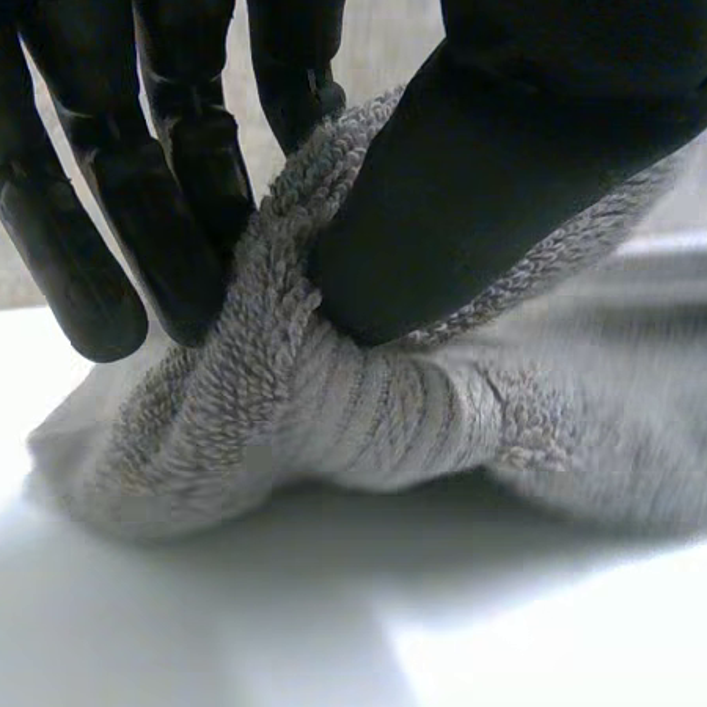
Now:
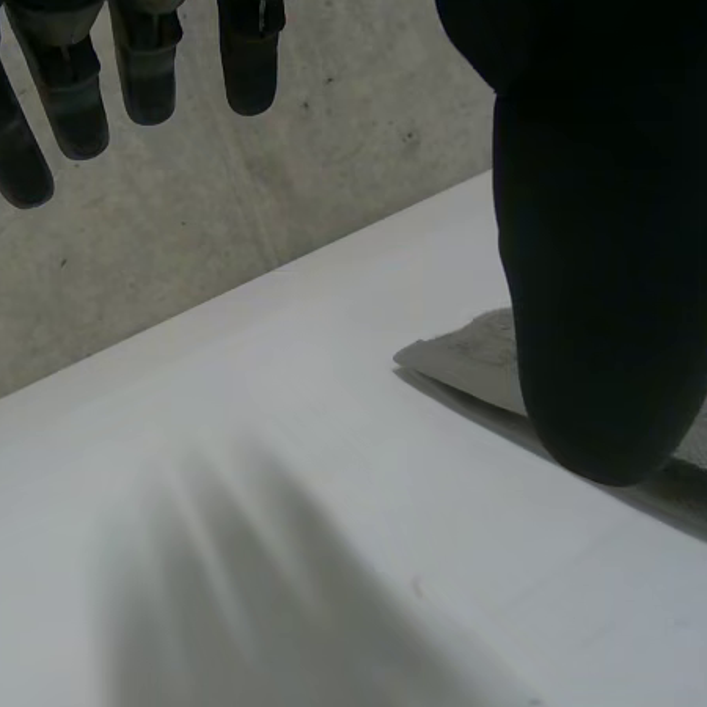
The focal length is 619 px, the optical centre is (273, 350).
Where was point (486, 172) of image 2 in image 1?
hidden
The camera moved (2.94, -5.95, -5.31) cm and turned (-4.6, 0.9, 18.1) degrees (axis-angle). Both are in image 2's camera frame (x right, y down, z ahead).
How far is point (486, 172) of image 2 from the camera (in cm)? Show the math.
In image 1: hidden, so can't triangulate
Estimated depth ≈ 77.2 cm
